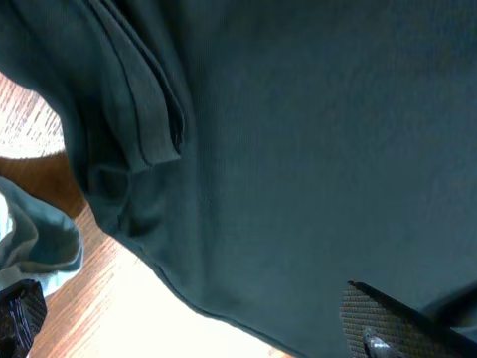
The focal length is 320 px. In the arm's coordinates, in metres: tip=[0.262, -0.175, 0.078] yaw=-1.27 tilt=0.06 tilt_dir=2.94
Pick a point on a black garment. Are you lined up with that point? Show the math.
Black garment: pixel (327, 105)
Going straight down, the gripper lands at: (197, 181)
Offset right in the picture: about 0.063 m
Offset up in the picture: about 0.033 m
Picture right, in the arm's axes = (cos(yaw), sin(yaw)) = (cos(-1.27), sin(-1.27)) = (0.296, -0.955)
Picture up, in the arm's axes = (-sin(yaw), cos(yaw)) = (0.955, 0.296)
Move = offset right * picture right + offset up * picture up = 0.063 * (0.296, -0.955) + 0.033 * (0.955, 0.296) = (0.050, -0.050) m
New position = tip + move = (0.262, -0.175) + (0.050, -0.050) = (0.312, -0.225) m
Length of the move = sqrt(0.050^2 + (-0.050)^2) = 0.071 m
Lined up (within 0.02 m)? 0.071 >= 0.02, so no
